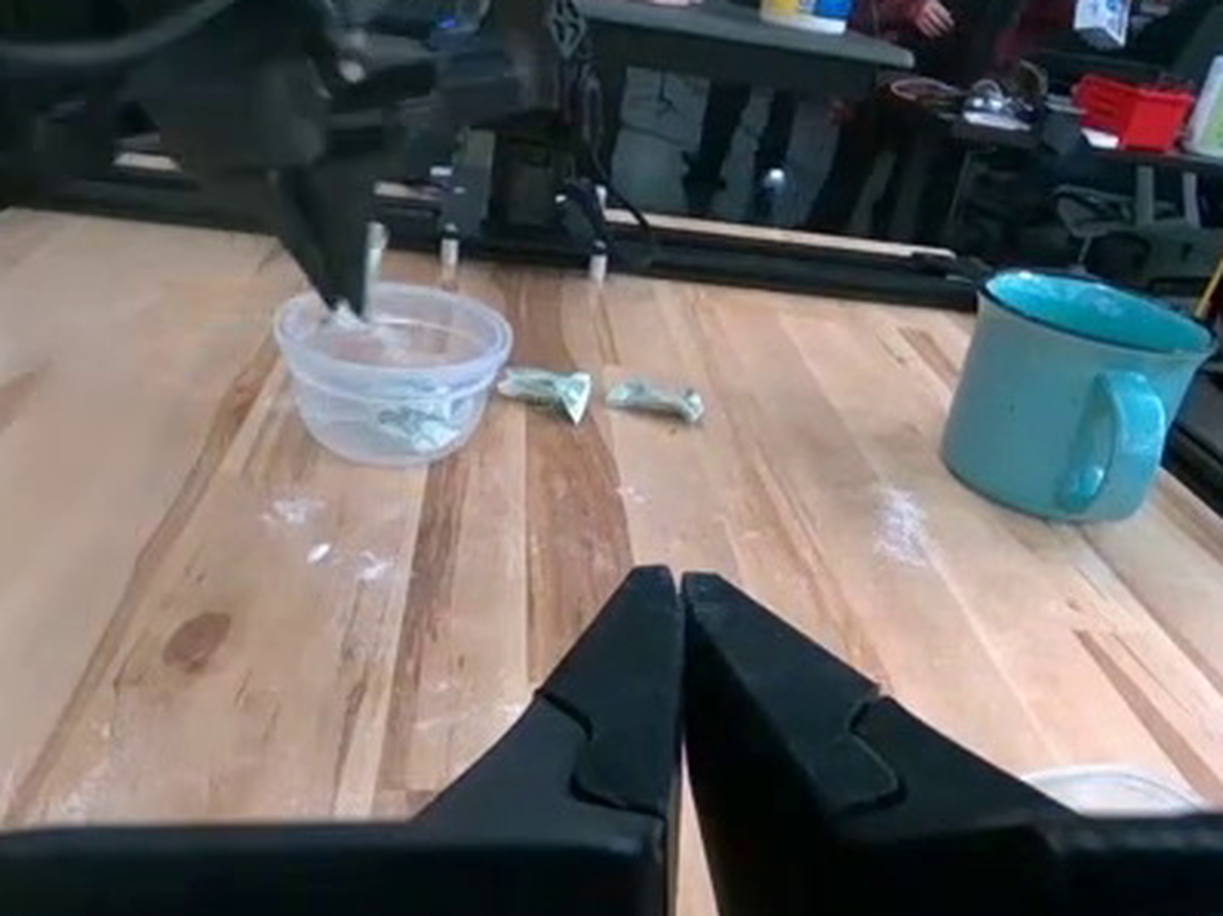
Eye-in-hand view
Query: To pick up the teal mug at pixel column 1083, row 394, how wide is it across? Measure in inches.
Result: Roughly 3.8in.
